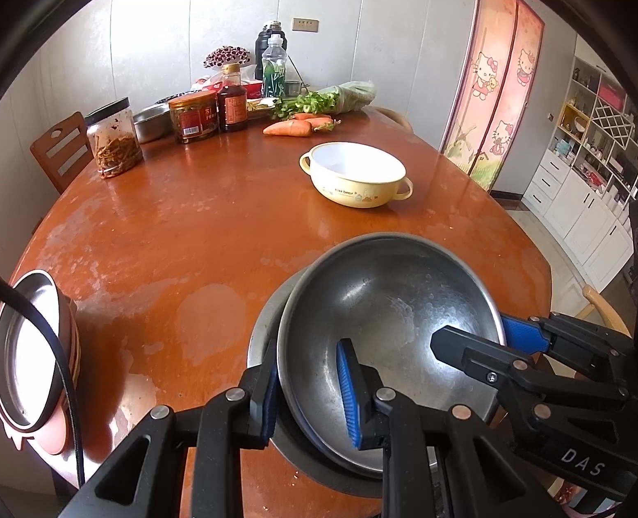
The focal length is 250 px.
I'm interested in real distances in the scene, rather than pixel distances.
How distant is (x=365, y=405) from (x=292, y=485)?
3.58 inches

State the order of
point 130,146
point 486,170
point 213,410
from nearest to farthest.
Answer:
point 213,410, point 130,146, point 486,170

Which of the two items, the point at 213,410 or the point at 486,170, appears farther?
the point at 486,170

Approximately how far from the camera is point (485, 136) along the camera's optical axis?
4.952ft

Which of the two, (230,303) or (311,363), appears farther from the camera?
(230,303)

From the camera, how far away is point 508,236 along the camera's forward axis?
29.7cm

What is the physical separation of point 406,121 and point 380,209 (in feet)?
2.21

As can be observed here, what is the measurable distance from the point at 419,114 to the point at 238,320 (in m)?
1.64

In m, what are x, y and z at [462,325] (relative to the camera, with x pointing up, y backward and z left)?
(-0.037, -0.126, -0.084)

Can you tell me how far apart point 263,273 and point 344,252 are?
100 mm

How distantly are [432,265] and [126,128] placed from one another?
499 mm

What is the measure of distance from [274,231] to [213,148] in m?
0.27

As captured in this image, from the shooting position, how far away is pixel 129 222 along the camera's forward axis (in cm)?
24.2

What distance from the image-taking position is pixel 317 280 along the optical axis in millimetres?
121

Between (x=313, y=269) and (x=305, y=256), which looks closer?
(x=313, y=269)

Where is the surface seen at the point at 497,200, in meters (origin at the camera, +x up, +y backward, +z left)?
(0.654, -2.098, -1.857)

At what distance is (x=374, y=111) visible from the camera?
0.70m

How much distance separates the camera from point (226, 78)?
37.8 centimetres

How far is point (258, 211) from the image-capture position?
26.5 centimetres

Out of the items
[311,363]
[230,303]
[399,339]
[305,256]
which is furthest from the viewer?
[305,256]

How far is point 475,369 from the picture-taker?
0.286ft

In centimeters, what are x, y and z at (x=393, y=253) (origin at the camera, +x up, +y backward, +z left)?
(0.3, -13.5, -4.1)

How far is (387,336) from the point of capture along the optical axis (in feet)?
0.44
